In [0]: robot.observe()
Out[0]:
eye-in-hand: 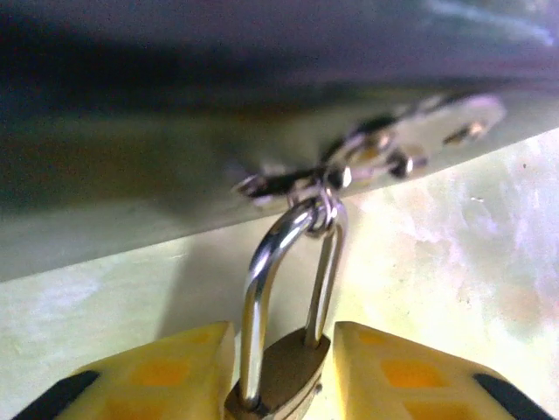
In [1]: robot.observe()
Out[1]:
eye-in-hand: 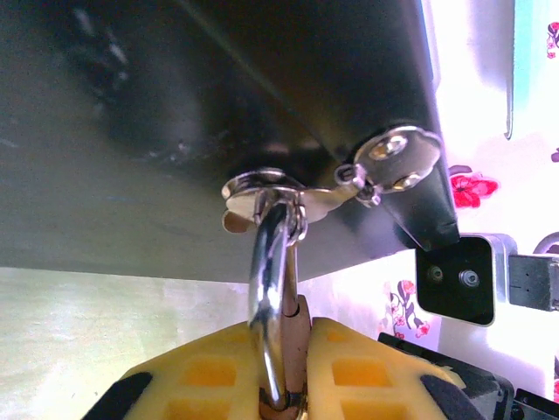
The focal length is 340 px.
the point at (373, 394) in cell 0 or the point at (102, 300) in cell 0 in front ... point at (373, 394) in cell 0
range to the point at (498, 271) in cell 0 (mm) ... 172
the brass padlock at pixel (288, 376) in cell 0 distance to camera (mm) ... 80
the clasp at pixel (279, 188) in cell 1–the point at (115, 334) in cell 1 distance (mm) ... 100
